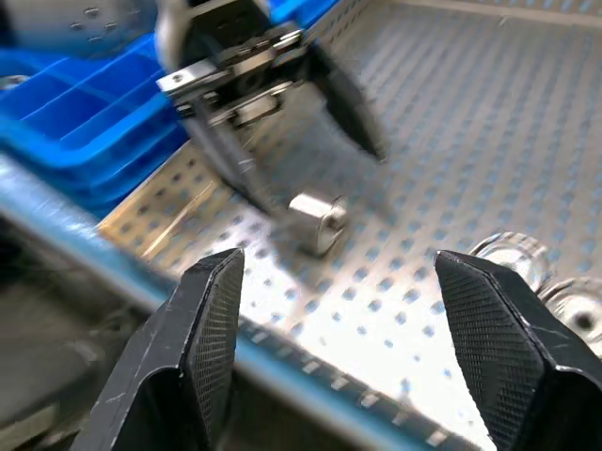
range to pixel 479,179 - 24.2 centimeters
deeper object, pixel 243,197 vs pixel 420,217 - pixel 420,217
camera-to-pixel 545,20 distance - 34.6 centimeters
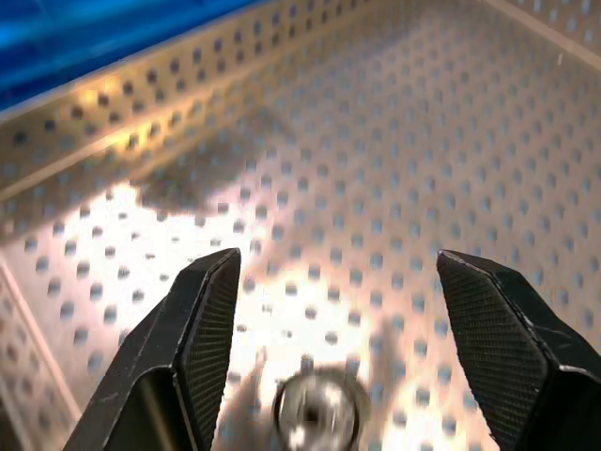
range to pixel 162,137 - 22.9 centimeters
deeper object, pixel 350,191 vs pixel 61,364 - pixel 350,191
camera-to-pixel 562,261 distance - 20.8 centimeters
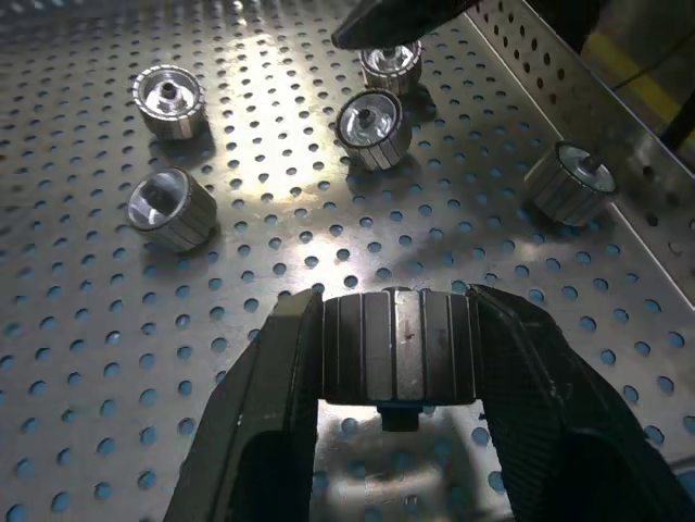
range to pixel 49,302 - 20.3 centimeters
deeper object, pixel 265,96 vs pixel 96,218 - pixel 265,96
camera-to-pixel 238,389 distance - 7.2 centimeters
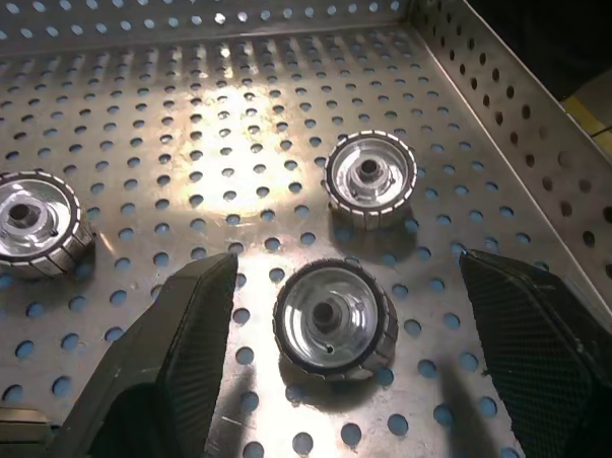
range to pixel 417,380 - 13.7 centimeters
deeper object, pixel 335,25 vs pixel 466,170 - pixel 335,25
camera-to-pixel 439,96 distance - 23.2 centimeters
